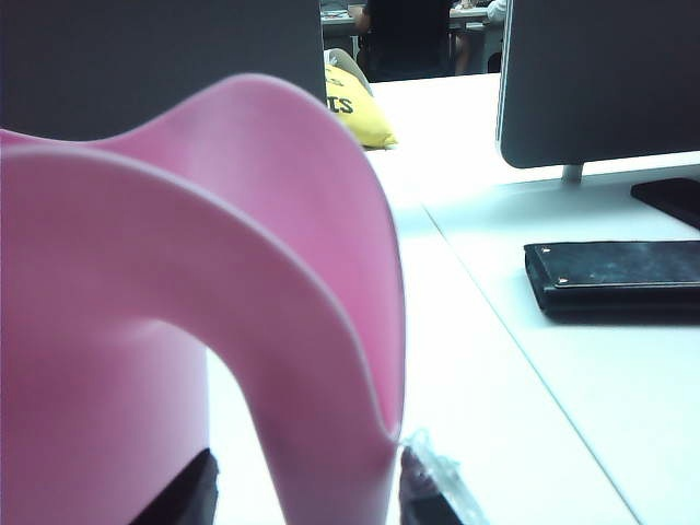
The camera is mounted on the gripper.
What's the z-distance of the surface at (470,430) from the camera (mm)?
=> 286 mm.
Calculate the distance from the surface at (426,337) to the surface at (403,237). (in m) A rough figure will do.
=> 0.16 m.
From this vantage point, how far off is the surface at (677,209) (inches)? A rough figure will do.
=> 20 in.
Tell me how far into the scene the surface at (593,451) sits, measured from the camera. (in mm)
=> 269 mm.
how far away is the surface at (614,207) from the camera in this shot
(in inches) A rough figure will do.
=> 21 in.
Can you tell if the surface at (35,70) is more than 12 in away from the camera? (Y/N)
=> Y.
